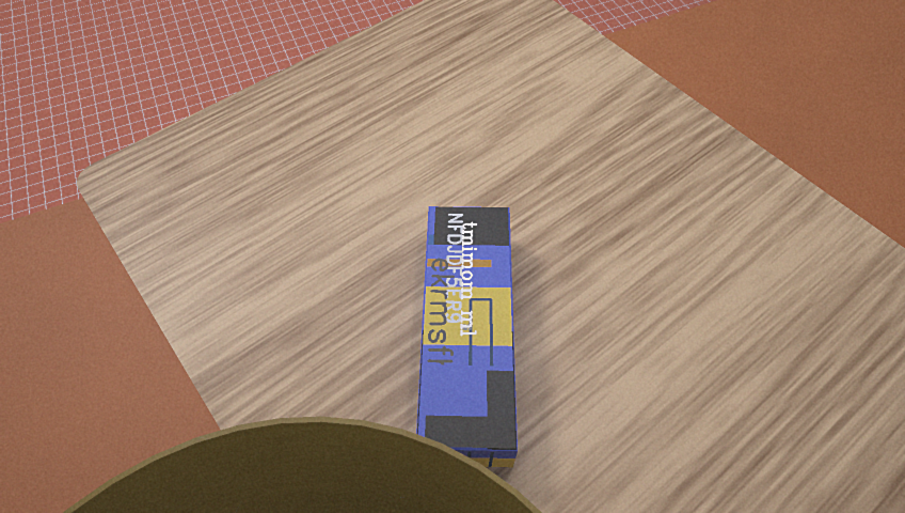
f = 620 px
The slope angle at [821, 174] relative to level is 0°.
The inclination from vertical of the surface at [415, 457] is 8°.
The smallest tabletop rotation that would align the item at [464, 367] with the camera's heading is 2°.
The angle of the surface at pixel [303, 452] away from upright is 10°.
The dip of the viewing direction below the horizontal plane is 58°.
